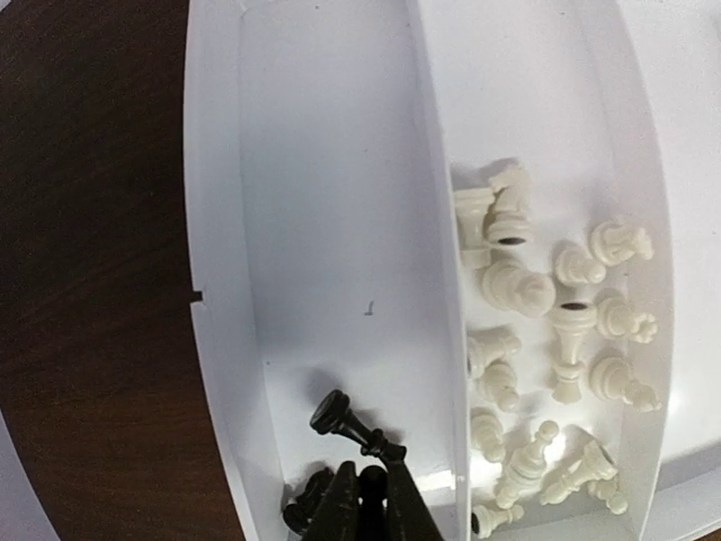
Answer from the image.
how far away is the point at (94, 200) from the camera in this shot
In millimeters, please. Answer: Looks like 157 millimeters.
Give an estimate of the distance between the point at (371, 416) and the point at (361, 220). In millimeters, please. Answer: It's about 78 millimeters.
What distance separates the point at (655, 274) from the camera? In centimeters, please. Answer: 11.5 centimeters.
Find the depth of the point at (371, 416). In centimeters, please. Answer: Around 14.7 centimeters.
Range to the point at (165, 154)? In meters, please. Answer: Roughly 0.152 meters.
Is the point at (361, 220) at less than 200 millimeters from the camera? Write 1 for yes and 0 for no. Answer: 1
